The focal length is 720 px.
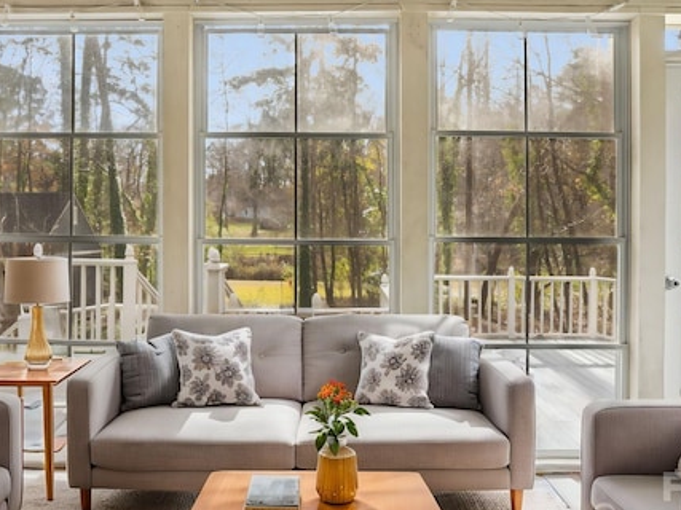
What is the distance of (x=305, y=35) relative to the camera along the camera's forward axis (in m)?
4.09

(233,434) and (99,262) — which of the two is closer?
(233,434)

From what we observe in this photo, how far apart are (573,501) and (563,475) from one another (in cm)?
35

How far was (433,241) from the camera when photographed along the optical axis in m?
4.12

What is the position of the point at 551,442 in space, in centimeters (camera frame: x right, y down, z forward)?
(119, 106, 415)

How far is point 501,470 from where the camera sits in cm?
321

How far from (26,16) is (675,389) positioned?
4281 mm

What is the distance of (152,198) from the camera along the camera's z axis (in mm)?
4105

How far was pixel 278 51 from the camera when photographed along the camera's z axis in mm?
4094

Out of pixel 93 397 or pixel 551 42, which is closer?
pixel 93 397

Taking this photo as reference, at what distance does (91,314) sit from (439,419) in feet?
6.90

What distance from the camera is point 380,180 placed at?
163 inches

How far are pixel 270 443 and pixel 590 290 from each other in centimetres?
214

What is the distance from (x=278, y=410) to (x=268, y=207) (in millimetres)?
1217

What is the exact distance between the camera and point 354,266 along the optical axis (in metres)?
4.14

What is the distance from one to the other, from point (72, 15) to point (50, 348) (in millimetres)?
1856

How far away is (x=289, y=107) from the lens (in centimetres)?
409

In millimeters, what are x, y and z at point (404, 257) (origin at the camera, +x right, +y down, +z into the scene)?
(356, 11, 4037)

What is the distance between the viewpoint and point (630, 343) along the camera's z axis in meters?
4.16

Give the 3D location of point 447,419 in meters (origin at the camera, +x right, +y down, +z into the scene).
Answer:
(0.49, 0.75, 3.32)

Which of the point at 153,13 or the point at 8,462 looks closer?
the point at 8,462
